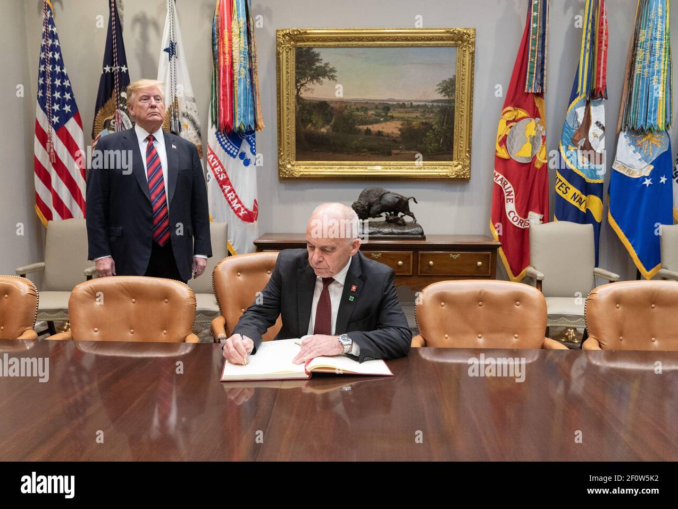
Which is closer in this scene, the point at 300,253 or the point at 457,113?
the point at 300,253

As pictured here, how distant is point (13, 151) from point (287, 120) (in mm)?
2426

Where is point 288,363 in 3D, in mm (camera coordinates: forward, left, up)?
(1727, 164, -354)

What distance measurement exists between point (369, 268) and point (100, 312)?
1175mm

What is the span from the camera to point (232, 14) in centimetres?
448

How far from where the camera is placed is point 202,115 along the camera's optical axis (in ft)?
16.7

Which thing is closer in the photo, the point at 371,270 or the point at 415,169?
the point at 371,270

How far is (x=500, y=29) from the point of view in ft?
15.9

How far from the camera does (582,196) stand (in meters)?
4.70

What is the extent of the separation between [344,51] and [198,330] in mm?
2898

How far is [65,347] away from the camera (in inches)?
77.5

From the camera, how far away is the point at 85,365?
178 centimetres

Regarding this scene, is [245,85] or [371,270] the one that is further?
[245,85]

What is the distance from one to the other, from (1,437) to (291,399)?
0.71 meters

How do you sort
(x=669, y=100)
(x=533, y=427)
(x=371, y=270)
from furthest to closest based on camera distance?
(x=669, y=100) → (x=371, y=270) → (x=533, y=427)

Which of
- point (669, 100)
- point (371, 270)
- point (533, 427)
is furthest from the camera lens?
point (669, 100)

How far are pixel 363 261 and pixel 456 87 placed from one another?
3.33m

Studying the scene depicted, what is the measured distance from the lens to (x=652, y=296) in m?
2.30

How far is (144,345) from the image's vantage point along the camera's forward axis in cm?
201

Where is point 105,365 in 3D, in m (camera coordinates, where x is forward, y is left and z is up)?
(1.78, 0.78, -0.37)

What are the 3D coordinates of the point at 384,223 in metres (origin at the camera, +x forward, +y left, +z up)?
(4.71, -0.40, 0.27)

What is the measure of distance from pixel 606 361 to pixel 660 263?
3.22 metres

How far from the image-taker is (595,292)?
230 cm
